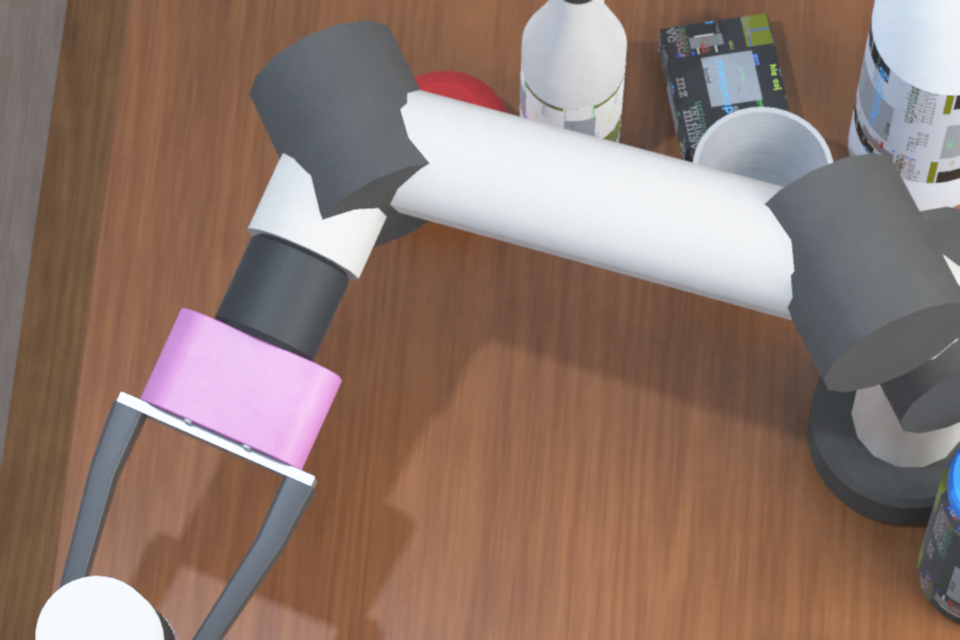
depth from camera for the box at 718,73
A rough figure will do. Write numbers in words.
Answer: two hundred forty-six centimetres
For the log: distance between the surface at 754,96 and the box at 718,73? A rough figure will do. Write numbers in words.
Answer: three centimetres
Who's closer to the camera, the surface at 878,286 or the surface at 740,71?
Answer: the surface at 878,286
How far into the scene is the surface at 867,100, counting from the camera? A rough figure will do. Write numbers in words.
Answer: two hundred thirty-eight centimetres
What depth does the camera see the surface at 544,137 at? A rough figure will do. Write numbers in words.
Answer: two hundred sixteen centimetres
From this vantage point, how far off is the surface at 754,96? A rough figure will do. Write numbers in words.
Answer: two hundred forty-six centimetres
